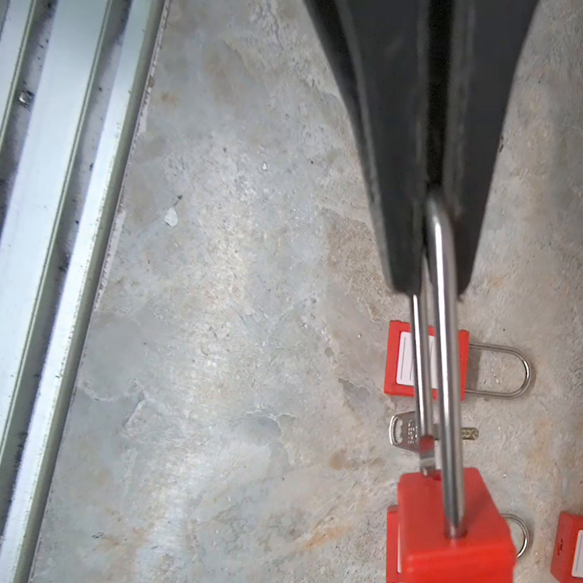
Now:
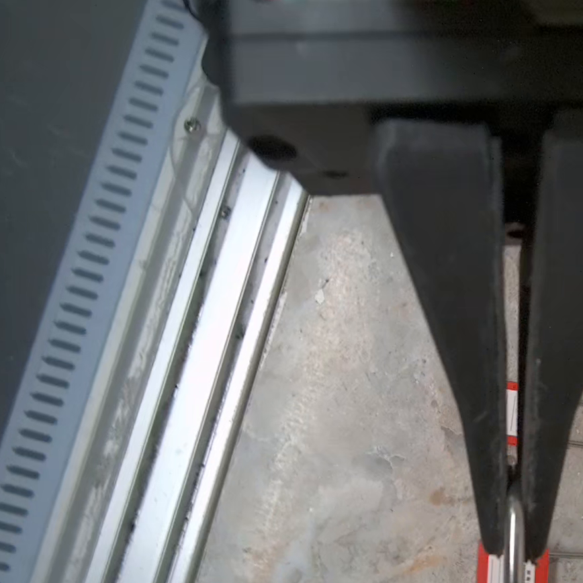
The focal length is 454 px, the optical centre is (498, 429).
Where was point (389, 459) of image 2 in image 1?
[276, 419]
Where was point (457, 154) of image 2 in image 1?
moved
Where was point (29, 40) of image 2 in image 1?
out of view
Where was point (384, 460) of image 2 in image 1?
[270, 420]
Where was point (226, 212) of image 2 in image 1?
[25, 98]
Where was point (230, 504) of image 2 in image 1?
[68, 480]
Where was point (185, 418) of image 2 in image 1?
out of view
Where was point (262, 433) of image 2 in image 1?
[106, 392]
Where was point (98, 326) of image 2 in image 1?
out of view
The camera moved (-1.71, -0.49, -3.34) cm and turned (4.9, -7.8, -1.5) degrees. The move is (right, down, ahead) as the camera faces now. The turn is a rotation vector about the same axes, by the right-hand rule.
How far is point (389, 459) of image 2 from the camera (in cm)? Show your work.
In image 1: (276, 419)
Lens distortion: small
Without the rotation = (276, 419) rotated by (-4.9, 7.8, 1.5) degrees = (348, 453)
Parallax in x = 348 - 389 = -41 px
Pixels from centre = 348 - 498 = -150 px
Depth = (focal length * move right - pixels from centre * move ahead) / parallax = (454 * (-1.71) - (-150) * (-3.34)) / (-41) = (-776.34 - 501) / (-41) = -1277.34 / (-41) = 31.2 cm
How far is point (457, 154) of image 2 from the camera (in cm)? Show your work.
In image 1: it moved, so can't triangulate
Estimated depth: about 6.4 cm
